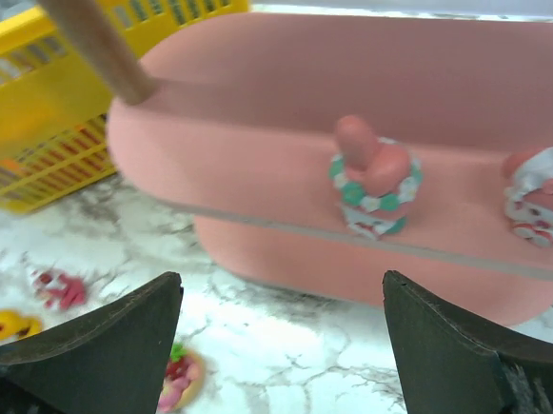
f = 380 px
In reality, the red toy at pixel (61, 289) is 5.2 centimeters wide.
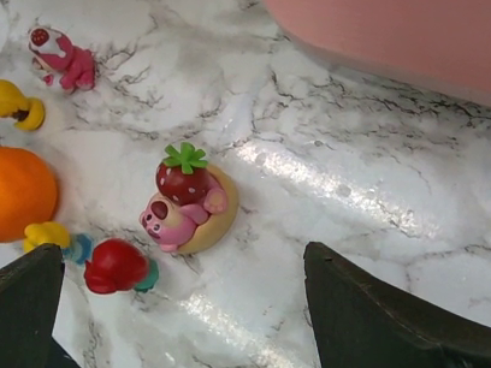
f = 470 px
In reality, the strawberry figurine at pixel (182, 178) is 3.0 centimeters wide.
